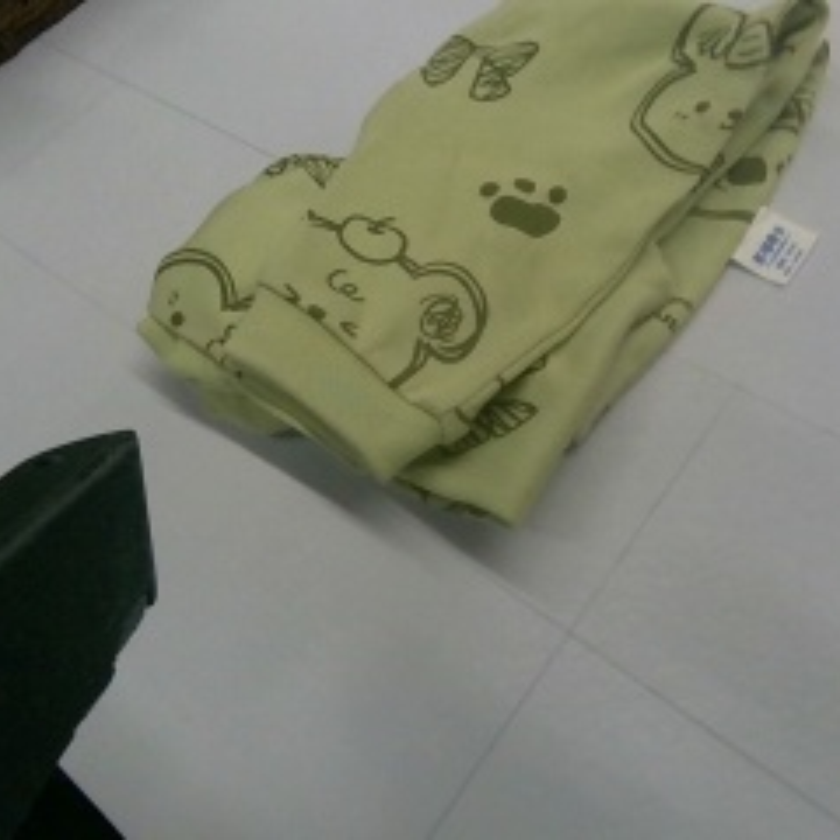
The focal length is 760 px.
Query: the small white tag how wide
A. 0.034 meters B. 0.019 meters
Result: B
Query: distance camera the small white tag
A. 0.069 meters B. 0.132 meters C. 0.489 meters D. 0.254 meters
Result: D
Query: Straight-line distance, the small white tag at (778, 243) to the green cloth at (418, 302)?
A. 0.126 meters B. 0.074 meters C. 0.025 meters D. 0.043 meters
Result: A
